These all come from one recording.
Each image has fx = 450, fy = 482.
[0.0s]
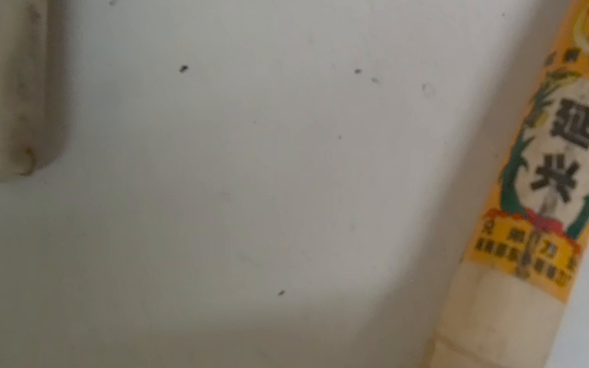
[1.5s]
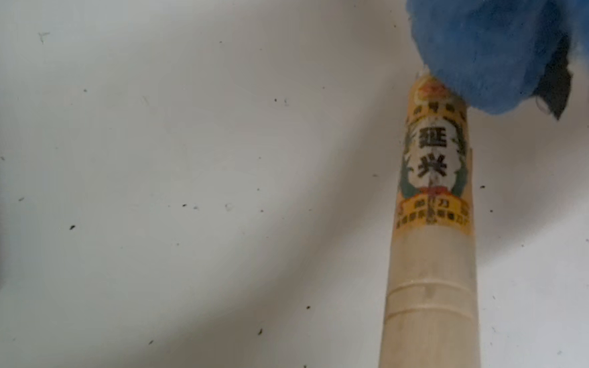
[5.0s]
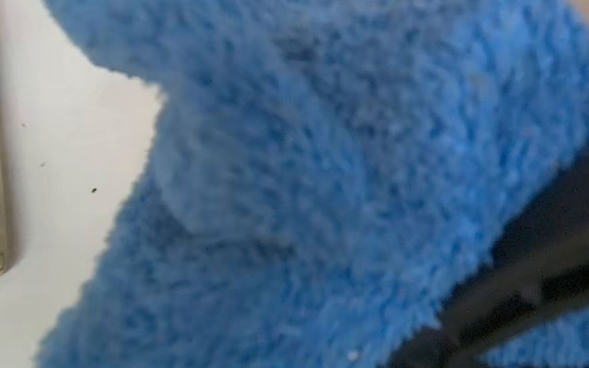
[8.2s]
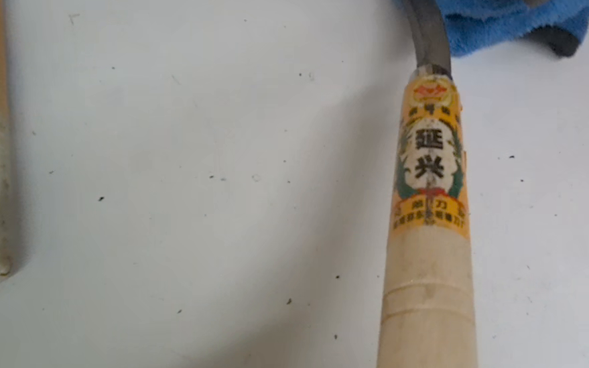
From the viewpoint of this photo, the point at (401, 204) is 11.0 cm away.
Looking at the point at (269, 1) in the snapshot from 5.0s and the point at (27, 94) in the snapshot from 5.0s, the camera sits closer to the point at (269, 1) in the snapshot from 5.0s.
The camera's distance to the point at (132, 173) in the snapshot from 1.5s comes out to 21.2 cm.
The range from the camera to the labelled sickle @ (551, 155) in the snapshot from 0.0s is 7.9 cm.
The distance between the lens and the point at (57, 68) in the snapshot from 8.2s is 22.9 cm.
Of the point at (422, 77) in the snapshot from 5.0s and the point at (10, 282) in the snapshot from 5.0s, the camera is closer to the point at (422, 77) in the snapshot from 5.0s.
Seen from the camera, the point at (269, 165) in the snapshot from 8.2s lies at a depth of 19.9 cm.
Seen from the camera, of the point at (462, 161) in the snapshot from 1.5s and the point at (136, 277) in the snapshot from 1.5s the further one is the point at (136, 277) in the snapshot from 1.5s.
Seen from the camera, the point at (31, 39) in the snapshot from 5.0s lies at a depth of 23.0 cm.
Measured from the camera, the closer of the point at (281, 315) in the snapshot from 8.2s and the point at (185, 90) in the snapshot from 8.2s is the point at (281, 315) in the snapshot from 8.2s.
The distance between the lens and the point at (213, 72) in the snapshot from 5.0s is 5.9 cm.
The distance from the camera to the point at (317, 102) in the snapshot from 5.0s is 5.6 cm.
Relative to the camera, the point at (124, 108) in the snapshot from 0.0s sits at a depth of 11.7 cm.
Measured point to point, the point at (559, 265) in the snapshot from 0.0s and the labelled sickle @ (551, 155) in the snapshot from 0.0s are 2.0 cm apart.
